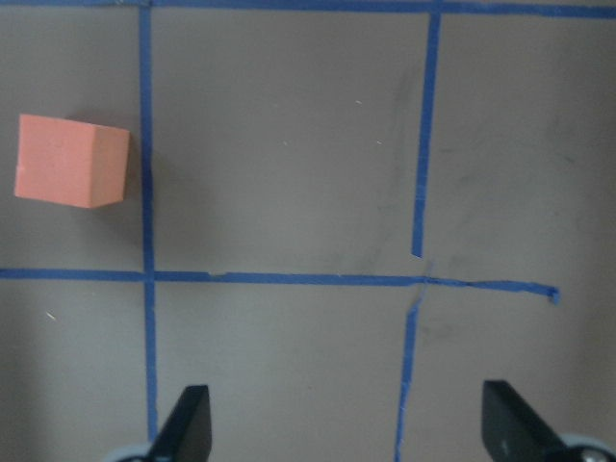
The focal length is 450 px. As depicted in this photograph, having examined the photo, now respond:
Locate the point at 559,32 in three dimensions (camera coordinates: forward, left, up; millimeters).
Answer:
(373, -210, 168)

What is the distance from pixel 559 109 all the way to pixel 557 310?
18.3 cm

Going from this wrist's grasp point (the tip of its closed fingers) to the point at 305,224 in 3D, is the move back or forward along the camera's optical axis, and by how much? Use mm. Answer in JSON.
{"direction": "forward", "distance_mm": 241}

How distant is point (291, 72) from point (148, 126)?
0.431 ft

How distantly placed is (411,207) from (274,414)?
238 millimetres

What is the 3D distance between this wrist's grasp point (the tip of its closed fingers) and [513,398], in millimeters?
57

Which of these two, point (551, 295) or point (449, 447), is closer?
point (551, 295)

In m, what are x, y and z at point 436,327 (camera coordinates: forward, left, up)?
(0.420, -0.119, -0.089)

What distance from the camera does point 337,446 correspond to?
442 millimetres

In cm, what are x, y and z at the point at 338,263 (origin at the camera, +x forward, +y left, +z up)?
(40.8, -2.7, -2.8)

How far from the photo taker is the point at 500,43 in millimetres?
375

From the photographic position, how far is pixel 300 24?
37.1 cm

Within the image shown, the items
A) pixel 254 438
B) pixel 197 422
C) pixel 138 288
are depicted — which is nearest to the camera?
pixel 197 422

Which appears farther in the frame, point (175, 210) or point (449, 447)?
point (449, 447)

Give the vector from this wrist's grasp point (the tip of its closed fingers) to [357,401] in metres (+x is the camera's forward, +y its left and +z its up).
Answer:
(0.273, -0.035, -0.106)

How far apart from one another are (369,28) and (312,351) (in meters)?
0.292

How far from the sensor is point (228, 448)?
1.450ft

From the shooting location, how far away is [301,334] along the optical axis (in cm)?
42.1

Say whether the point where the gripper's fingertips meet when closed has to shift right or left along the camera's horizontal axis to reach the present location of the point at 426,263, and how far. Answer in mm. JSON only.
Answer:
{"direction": "right", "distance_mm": 95}

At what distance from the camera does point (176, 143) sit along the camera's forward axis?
1.276ft

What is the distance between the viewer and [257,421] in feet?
1.433

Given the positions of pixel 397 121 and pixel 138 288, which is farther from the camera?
pixel 138 288

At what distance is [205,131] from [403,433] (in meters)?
0.343

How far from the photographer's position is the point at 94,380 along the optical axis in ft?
1.406

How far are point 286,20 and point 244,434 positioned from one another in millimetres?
384

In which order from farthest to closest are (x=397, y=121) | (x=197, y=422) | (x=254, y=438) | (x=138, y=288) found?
(x=254, y=438), (x=138, y=288), (x=397, y=121), (x=197, y=422)

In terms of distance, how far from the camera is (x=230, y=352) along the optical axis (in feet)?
1.390
